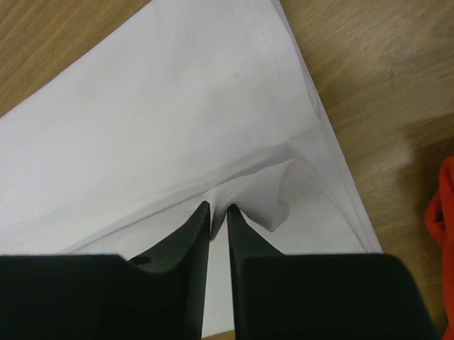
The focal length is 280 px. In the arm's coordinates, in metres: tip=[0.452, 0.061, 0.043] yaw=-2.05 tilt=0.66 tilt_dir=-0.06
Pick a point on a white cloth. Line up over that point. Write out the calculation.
White cloth: at (193, 106)
Going straight down, the gripper lands at: (229, 194)
Error right in the image ≈ -0.024 m
Error up in the image ≈ 0.052 m
Image right, in the arm's axes = (cos(yaw), sin(yaw)) = (cos(-2.05), sin(-2.05)) = (-0.461, -0.887)
Image up, in the arm's axes = (-sin(yaw), cos(yaw)) = (0.887, -0.461)
Move = error right × image right + error up × image up = -0.024 × (-0.461, -0.887) + 0.052 × (0.887, -0.461) = (0.057, -0.003) m
Goal = tip + move = (0.452, 0.061) + (0.057, -0.003) = (0.509, 0.058) m
Length of the move = √(0.057² + (-0.003)²) = 0.057 m
Lined up already (within 0.02 m)? 0.057 ≥ 0.02, so no
